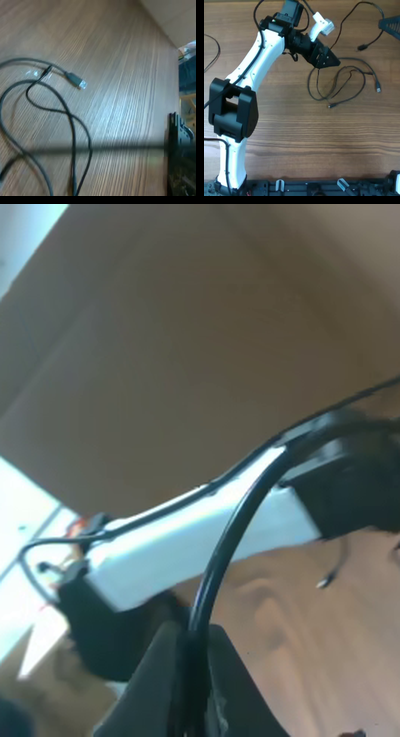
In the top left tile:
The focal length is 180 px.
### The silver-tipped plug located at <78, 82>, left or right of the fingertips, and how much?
1.5 cm to the left

